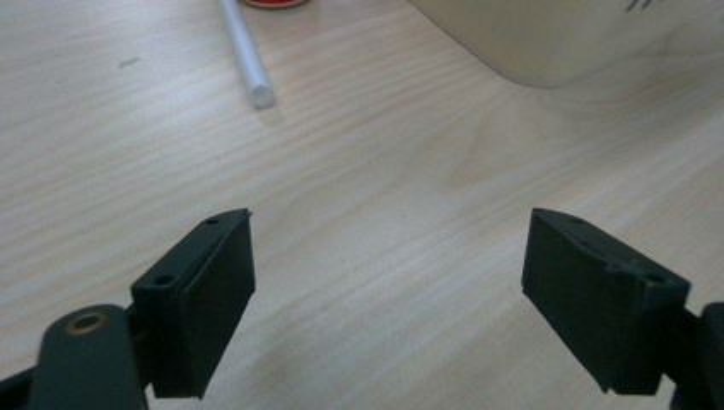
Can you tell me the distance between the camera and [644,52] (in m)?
0.22

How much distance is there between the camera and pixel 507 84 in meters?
0.20

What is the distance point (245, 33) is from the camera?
20.4 cm

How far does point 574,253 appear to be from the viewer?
78 mm

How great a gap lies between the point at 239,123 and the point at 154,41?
8.6 cm

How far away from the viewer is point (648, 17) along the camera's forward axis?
0.19 metres

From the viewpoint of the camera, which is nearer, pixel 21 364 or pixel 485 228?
pixel 21 364

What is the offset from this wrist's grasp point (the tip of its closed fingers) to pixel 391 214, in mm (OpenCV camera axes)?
(3, -4, 37)

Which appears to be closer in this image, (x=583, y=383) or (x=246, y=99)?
(x=583, y=383)

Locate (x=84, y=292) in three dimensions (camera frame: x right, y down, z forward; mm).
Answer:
(-96, 30, 127)

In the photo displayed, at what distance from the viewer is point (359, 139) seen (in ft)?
0.57

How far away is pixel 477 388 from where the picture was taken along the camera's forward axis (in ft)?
0.38

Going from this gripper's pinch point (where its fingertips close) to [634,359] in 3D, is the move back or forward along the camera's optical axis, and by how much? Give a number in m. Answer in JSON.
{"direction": "back", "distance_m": 0.048}

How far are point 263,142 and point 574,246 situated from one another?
0.437 feet

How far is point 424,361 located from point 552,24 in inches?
6.28

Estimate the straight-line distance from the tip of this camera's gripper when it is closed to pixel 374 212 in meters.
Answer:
0.04

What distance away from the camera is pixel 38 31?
0.681 feet

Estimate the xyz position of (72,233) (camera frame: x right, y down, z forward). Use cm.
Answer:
(-11.0, 1.1, 14.0)

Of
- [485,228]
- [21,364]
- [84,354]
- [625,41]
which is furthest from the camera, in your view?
[625,41]

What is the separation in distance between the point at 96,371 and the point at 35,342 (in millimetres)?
98

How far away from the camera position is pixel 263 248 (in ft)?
0.46

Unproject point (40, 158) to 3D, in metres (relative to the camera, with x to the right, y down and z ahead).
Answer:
(-0.139, -0.020, 0.159)

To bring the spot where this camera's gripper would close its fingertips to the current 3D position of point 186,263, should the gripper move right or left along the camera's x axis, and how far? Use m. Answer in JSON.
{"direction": "left", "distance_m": 0.043}

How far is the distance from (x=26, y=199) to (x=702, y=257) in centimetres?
27.1

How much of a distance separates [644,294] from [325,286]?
9.4cm

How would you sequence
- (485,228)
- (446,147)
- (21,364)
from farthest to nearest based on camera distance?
(446,147), (485,228), (21,364)
